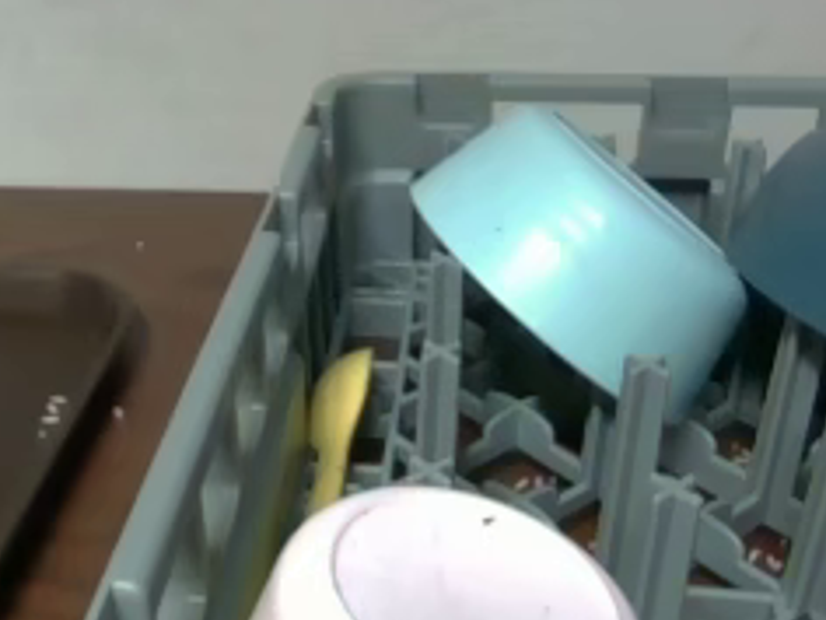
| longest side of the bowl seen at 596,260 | 10.3 centimetres. |
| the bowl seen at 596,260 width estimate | 5.6 centimetres. |
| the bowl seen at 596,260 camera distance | 33.1 centimetres. |
